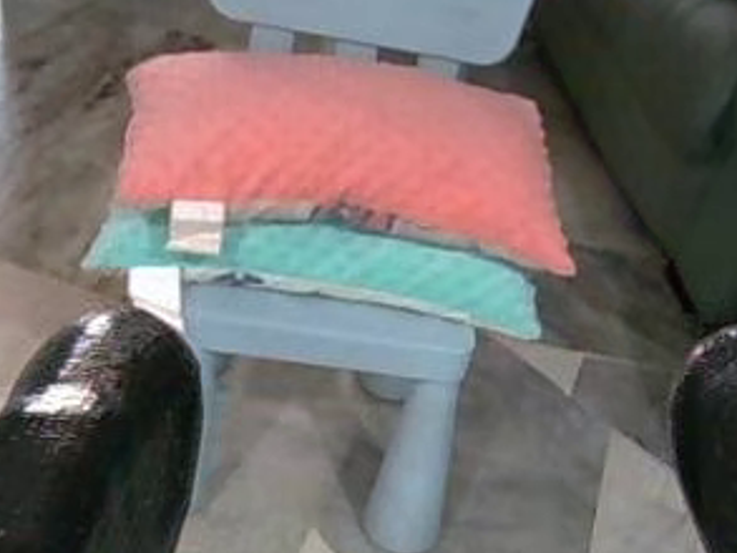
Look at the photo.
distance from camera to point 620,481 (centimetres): 134
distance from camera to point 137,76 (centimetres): 109
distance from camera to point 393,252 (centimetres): 100
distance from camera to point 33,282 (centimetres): 144
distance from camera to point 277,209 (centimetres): 95
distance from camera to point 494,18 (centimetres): 114
